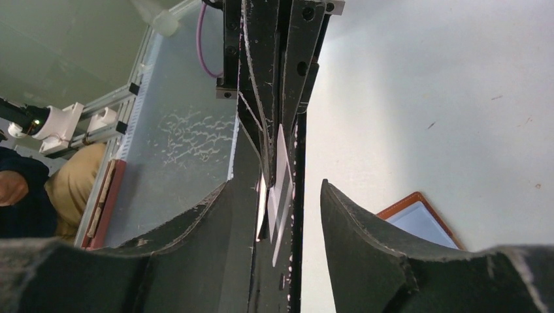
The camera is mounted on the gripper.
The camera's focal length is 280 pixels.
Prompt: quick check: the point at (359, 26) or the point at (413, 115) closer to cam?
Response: point at (413, 115)

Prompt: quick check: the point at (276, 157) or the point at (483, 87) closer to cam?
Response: point at (276, 157)

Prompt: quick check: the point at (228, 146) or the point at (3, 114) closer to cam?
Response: point at (228, 146)

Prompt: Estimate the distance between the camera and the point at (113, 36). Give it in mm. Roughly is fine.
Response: 1381

